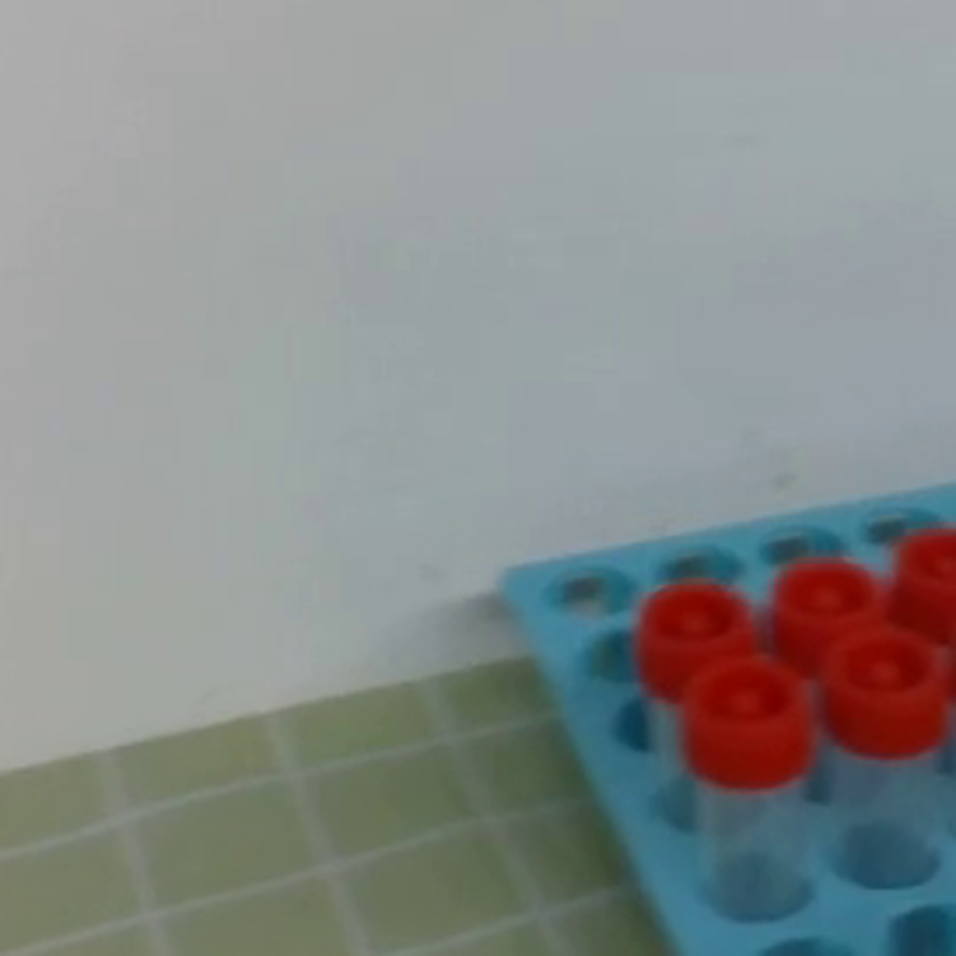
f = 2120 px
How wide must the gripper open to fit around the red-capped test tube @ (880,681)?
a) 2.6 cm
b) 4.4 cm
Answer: a)
